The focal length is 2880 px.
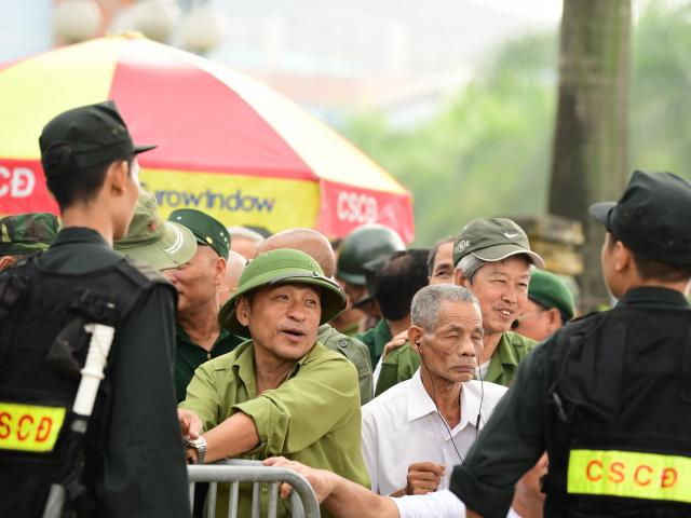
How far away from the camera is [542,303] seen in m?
15.4

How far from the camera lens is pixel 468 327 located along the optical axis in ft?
37.9

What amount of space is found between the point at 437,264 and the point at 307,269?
3505 mm

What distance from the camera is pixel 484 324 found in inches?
503

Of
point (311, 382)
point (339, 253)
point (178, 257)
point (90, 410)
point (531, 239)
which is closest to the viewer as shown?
point (90, 410)

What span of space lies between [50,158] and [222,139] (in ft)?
25.4

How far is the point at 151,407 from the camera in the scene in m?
7.69

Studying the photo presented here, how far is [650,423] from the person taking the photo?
8047 millimetres

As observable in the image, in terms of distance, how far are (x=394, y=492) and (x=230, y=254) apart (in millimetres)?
3886

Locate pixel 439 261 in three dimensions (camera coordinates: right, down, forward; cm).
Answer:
(47, 1, 1420)

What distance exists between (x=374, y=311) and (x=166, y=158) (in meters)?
1.86

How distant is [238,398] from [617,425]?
106 inches

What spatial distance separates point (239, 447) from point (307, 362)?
0.97 m

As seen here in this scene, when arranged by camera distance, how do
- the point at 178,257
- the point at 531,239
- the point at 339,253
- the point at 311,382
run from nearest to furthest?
the point at 311,382, the point at 178,257, the point at 339,253, the point at 531,239

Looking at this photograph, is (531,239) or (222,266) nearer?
(222,266)

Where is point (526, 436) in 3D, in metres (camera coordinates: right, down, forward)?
(0.52, 0.51, 8.27)

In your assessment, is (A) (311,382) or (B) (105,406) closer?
(B) (105,406)

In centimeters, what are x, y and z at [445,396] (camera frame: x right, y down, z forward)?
(40, 55, 1154)

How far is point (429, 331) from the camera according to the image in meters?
11.6

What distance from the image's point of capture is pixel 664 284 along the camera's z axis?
830cm

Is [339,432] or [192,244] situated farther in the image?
[192,244]

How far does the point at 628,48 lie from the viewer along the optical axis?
89.1ft

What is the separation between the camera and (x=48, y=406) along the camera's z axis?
25.4ft
